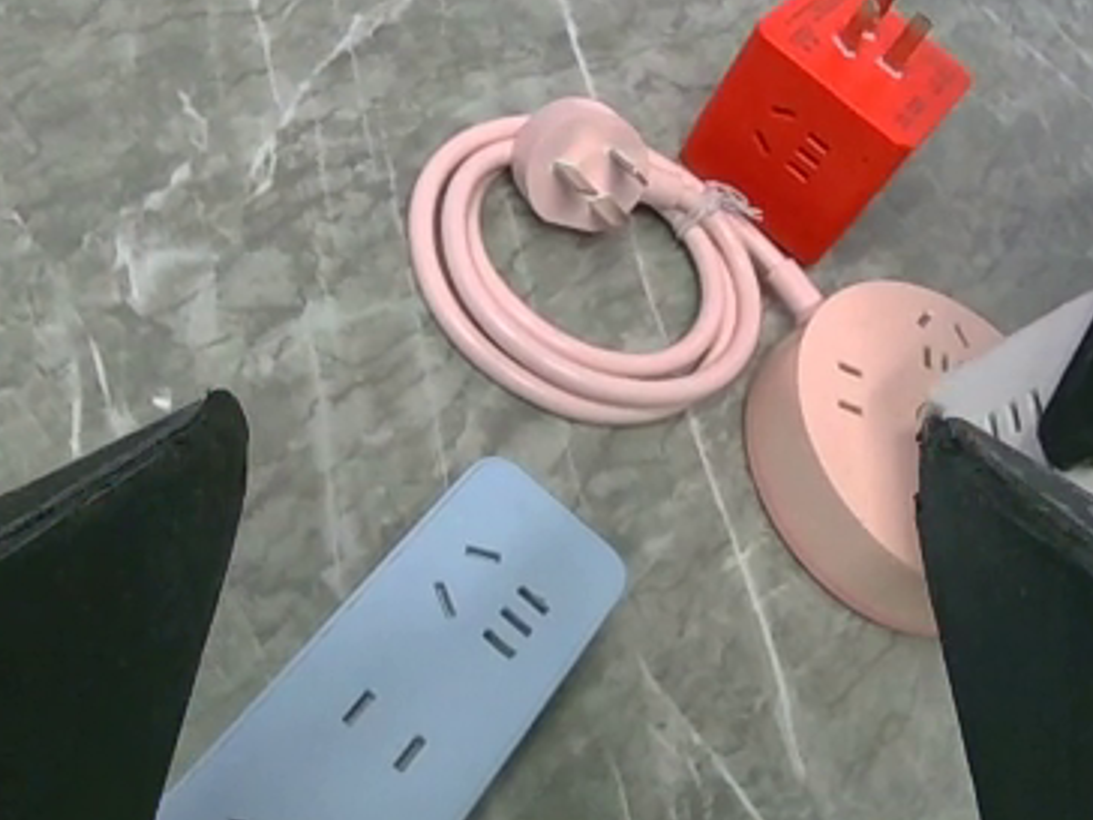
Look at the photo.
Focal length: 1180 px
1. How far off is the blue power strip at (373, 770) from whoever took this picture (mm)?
213 mm
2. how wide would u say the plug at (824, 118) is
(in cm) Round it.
8 cm
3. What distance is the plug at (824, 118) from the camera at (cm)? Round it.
35 cm
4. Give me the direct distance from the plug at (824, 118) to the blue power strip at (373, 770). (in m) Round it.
0.22 m
